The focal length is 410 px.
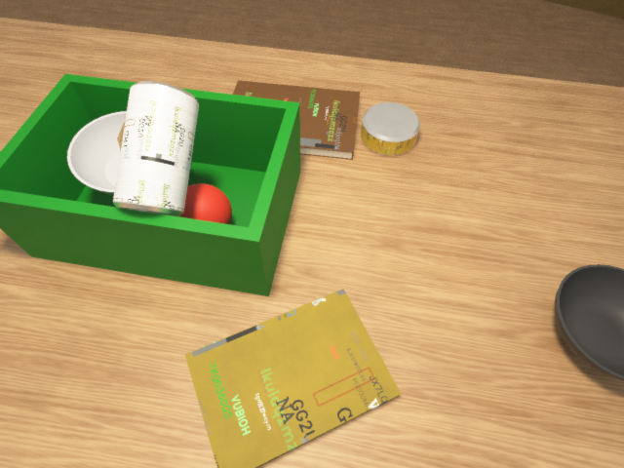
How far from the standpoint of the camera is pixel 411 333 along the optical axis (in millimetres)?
455

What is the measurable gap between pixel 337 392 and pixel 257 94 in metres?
0.47

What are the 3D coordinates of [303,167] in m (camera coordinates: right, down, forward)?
(-0.012, -0.097, 0.591)

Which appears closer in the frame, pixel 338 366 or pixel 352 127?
pixel 338 366

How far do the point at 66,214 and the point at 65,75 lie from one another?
222 mm

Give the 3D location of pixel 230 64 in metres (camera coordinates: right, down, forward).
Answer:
(-0.145, -0.301, 0.725)

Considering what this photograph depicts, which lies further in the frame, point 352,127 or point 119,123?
point 352,127

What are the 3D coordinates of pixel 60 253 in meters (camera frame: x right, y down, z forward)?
(-0.295, 0.024, 0.480)

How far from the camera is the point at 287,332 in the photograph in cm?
44.3

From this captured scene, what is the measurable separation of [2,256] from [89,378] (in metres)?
0.21

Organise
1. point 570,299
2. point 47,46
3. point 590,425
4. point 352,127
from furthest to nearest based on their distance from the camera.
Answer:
1. point 47,46
2. point 352,127
3. point 570,299
4. point 590,425

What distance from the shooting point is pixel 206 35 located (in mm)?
2383

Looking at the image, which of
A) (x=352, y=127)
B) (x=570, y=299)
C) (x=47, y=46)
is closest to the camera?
(x=570, y=299)

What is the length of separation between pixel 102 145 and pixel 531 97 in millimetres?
661

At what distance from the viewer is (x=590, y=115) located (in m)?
0.66

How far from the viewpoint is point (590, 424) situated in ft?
1.33

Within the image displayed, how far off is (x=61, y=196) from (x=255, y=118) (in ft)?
0.88

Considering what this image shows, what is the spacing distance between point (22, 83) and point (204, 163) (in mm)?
380

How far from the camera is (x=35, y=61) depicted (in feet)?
2.37

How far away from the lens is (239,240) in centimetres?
38.2

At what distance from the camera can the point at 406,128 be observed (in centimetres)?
58.8

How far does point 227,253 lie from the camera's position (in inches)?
16.06

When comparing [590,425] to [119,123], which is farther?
[119,123]
